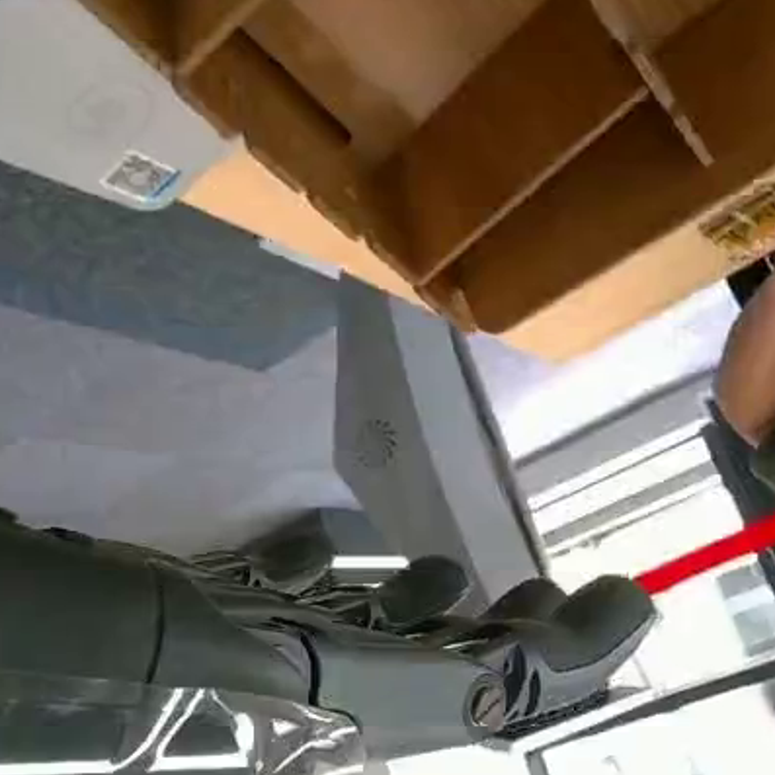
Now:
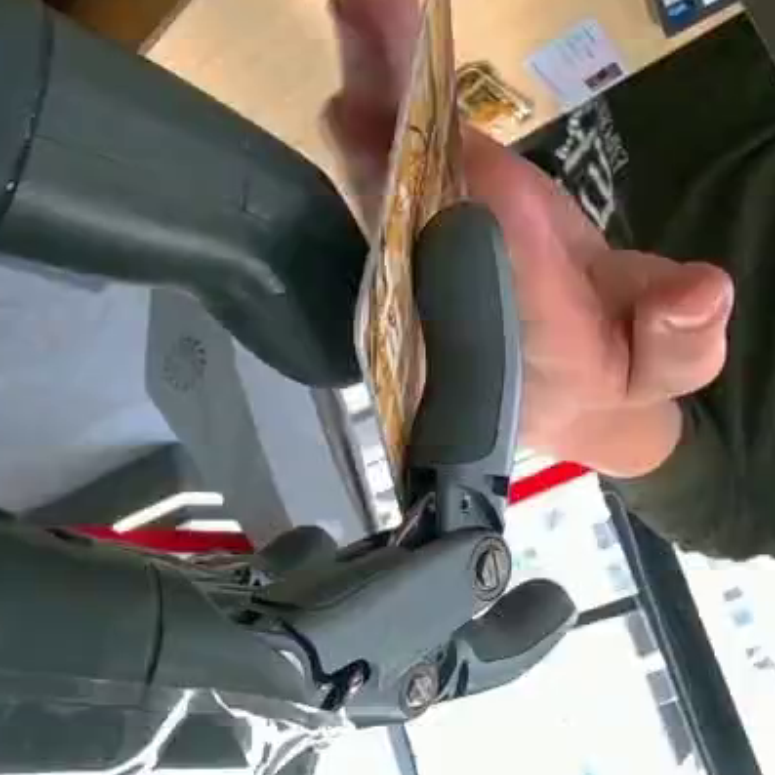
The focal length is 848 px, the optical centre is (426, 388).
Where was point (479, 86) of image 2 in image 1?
[767, 203]
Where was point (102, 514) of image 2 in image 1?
hidden
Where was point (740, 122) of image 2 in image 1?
out of view
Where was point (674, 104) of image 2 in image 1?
out of view
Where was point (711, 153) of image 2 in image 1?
out of view
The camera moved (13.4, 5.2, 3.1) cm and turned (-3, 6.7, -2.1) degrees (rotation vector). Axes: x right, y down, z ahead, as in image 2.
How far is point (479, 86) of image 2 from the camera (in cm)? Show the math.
Same point in image 1: (767, 203)
Lens distortion: small
With the camera's turn undone = (767, 203) rotated by (3, -6.7, 2.1) degrees = (667, 175)
Parallax in x = 667 − 479 = 188 px
Pixels from centre = 667 − 426 = 241 px
Depth = (focal length × move right − pixels from centre × move ahead) / parallax = (848 × 13.4 − 241 × 3.1) / 188 = (11363.2 − 747.1) / 188 = 10616.1 / 188 = 56.5 cm
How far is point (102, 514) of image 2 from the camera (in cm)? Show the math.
Same point in image 1: hidden, so can't triangulate
Depth ≈ 303.7 cm
